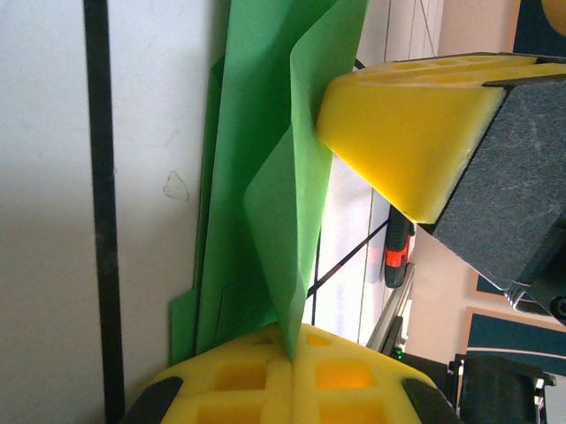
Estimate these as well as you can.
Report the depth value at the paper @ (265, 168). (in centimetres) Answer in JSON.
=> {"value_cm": 8.0}
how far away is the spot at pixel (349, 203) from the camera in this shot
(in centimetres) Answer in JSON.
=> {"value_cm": 18.7}
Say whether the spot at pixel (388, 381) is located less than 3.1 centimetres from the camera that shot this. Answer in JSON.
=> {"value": false}
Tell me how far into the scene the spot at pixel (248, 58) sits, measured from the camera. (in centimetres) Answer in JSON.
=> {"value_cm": 7.9}
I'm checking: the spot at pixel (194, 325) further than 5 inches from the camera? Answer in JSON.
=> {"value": false}
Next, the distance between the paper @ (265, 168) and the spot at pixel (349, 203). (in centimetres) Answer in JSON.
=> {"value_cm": 11.5}
